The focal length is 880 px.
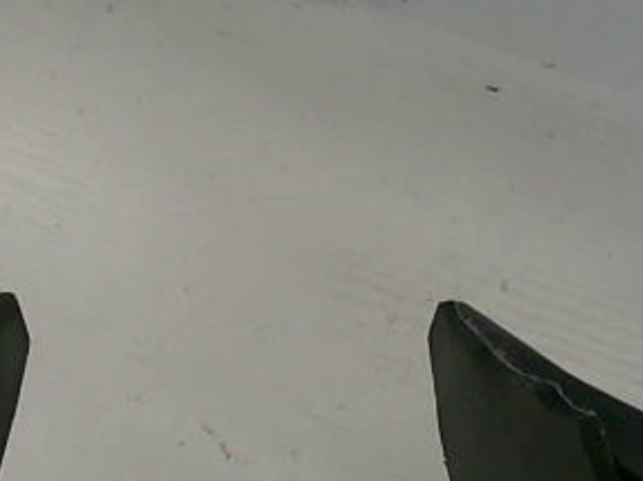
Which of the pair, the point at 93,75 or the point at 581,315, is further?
the point at 93,75

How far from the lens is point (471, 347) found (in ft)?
0.419

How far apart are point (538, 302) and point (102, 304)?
0.528 ft

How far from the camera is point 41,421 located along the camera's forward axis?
0.328 meters

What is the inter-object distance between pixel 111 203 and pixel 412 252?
0.121 m

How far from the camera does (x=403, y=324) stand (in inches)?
12.21

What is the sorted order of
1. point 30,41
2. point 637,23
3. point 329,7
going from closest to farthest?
point 637,23
point 329,7
point 30,41

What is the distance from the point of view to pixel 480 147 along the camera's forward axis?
32.2 cm

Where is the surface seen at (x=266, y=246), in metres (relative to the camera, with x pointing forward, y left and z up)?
(0.328, 0.021, -0.002)

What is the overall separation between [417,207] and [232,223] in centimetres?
6.9

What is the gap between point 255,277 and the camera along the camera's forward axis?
326mm

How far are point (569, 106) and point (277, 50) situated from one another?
11.4cm

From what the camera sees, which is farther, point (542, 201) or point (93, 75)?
point (93, 75)

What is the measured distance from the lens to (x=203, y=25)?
360 millimetres

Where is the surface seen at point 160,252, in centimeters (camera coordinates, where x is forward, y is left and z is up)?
(33.6, 6.2, -0.5)

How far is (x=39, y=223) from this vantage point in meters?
0.351

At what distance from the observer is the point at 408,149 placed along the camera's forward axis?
32.7 cm

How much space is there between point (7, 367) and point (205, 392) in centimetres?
18.2

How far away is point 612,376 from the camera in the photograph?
11.50 inches

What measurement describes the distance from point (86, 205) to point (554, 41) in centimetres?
19.0

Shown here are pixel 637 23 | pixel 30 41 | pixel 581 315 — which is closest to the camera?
pixel 581 315

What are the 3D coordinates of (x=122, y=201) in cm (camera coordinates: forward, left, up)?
(34.6, 7.9, 1.6)
